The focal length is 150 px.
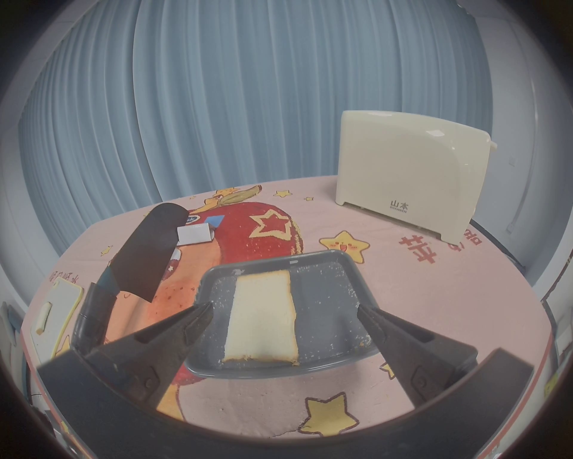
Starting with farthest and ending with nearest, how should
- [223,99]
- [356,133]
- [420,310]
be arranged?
[223,99] → [356,133] → [420,310]

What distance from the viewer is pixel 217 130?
2.331ft

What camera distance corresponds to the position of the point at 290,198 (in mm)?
316

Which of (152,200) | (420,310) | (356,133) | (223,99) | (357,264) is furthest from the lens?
(152,200)

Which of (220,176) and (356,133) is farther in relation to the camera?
(220,176)

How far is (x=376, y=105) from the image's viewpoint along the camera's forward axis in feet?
2.179

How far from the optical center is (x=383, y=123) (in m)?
0.159

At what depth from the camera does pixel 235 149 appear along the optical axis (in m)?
0.786

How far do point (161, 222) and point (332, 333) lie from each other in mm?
238

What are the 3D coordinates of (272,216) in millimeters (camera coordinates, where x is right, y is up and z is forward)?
(-23, 23, 264)

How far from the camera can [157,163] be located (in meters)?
0.720

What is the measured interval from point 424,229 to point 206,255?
0.328m

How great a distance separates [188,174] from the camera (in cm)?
81.4

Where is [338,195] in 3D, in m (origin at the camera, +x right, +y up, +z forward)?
(0.096, 0.062, 0.271)

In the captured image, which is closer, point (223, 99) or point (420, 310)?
point (420, 310)

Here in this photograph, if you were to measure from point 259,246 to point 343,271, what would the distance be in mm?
110

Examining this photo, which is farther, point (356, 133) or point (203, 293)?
point (356, 133)

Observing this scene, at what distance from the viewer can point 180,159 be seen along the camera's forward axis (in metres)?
0.754

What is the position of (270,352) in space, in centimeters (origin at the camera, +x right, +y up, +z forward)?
(-1.1, -9.0, 9.5)

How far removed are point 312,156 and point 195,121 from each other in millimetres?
713

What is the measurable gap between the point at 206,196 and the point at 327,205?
1.038 feet

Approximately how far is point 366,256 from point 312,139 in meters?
0.831

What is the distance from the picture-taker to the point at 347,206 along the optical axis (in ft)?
0.890
